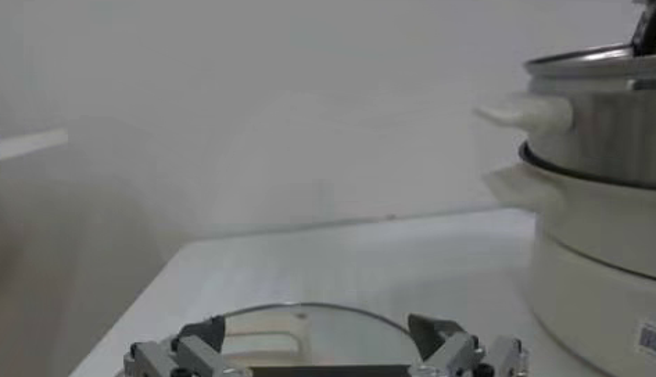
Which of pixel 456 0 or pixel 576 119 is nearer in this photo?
pixel 576 119

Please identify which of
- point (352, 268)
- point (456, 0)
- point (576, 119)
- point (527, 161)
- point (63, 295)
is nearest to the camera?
point (576, 119)

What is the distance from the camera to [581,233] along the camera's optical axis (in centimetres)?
31.8

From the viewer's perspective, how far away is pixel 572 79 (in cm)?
30.3

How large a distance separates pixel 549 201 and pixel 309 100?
41.7cm

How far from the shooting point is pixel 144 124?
0.689 metres

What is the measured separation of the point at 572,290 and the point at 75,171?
70.1cm

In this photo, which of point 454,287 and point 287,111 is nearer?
point 454,287

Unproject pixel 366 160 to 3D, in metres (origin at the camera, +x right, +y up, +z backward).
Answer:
(0.056, 0.042, -0.697)

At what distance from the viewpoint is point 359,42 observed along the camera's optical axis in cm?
65.5

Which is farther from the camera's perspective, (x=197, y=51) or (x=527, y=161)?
(x=197, y=51)

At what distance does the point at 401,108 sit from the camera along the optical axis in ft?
2.221

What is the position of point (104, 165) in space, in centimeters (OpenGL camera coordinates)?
(-35.9, 3.7, -70.7)

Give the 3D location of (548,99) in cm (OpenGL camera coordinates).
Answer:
(14.5, 5.9, -31.6)

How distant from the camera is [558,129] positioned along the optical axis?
1.018ft

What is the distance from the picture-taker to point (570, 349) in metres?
0.365

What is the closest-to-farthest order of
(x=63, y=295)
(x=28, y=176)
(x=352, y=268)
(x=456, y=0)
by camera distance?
(x=352, y=268) → (x=456, y=0) → (x=28, y=176) → (x=63, y=295)

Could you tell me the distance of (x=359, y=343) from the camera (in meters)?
0.399

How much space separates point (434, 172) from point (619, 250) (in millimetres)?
409

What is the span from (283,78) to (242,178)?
0.164 meters

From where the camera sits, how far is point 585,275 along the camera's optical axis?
1.051 ft

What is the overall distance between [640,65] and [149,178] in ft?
2.102

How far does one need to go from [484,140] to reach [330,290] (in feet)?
1.108
